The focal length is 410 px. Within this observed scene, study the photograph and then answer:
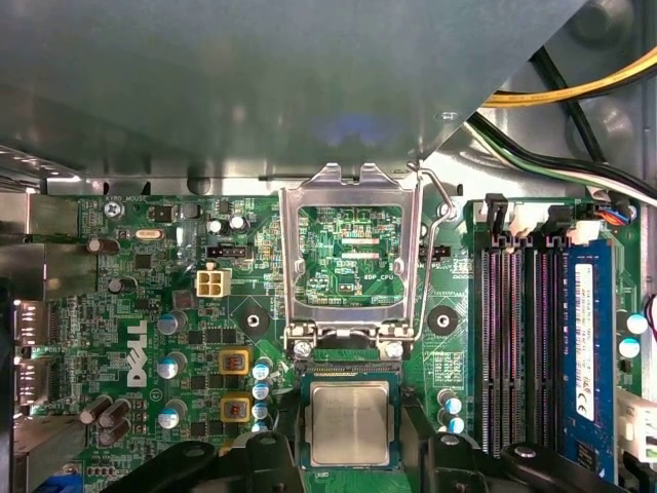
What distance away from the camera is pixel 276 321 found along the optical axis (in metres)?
0.16

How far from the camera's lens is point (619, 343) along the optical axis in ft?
0.51

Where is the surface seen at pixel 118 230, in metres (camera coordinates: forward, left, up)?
(0.162, 0.084, 0.008)

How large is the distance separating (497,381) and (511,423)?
18mm

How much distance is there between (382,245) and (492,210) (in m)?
0.04

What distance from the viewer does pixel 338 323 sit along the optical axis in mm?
155

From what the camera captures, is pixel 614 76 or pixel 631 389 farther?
pixel 631 389

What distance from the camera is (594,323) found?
0.449 feet

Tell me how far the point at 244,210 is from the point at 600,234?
0.14 m

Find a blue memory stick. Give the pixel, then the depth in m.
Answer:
(585,340), 0.141 m

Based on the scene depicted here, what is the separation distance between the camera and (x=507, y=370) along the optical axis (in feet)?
0.52

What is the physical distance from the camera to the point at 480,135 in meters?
0.15

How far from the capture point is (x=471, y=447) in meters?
0.11

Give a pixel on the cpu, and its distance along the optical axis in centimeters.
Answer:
(349, 423), 15.2 centimeters

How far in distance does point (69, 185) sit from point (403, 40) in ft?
0.53

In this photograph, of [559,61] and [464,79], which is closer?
[464,79]

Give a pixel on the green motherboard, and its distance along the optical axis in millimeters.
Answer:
(155, 309), 161 millimeters

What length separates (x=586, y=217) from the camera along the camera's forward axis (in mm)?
158

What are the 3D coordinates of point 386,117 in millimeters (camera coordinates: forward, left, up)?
(96, -14, 32)
